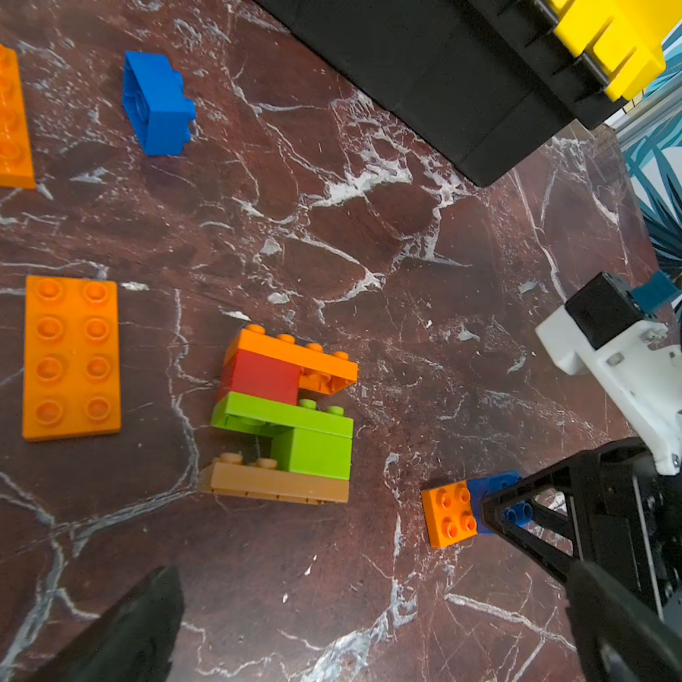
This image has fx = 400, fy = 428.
1. Which direction, right or left as seen by the camera, moves the small blue lego brick at (154, 102) horizontally farther from the orange oblong brick at (328, 372)?
1: right 2: left
2
2. To tow the small blue lego brick at (154, 102) farther from the orange oblong brick at (328, 372), which way should the robot drag it, right or left?
1: right 2: left
2
